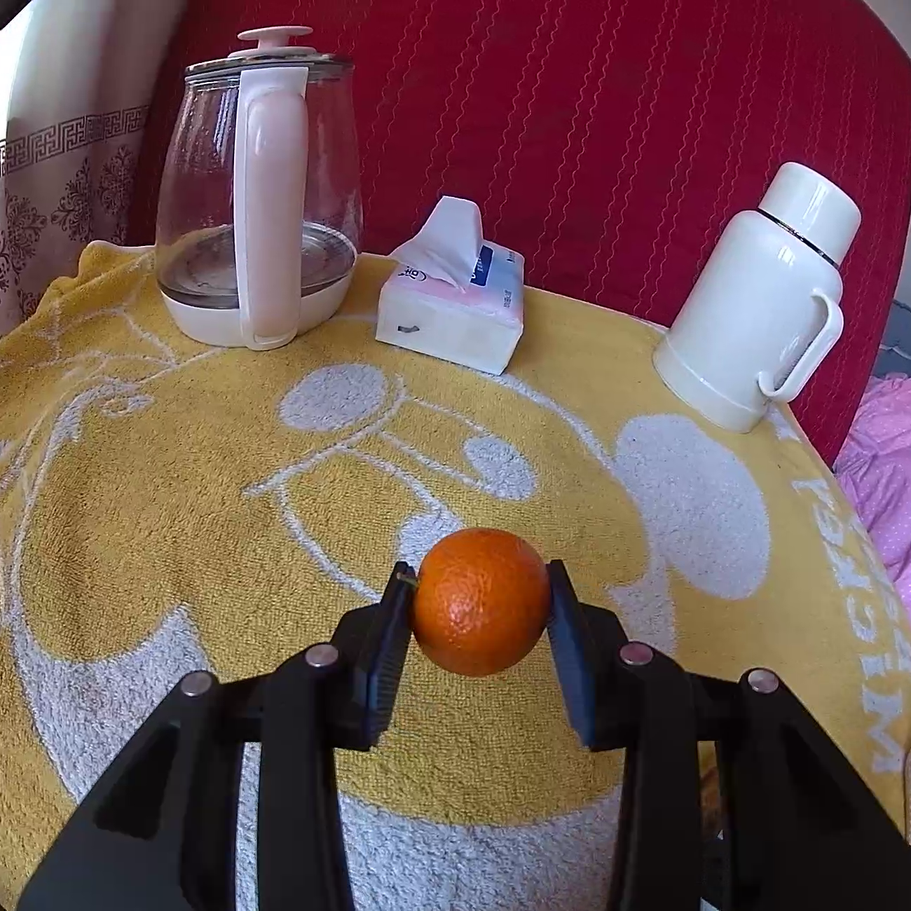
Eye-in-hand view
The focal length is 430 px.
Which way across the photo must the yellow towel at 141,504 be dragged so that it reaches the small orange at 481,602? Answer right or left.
right
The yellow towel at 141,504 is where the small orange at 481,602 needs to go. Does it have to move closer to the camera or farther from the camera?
farther
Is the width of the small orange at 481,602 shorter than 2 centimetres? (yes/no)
no
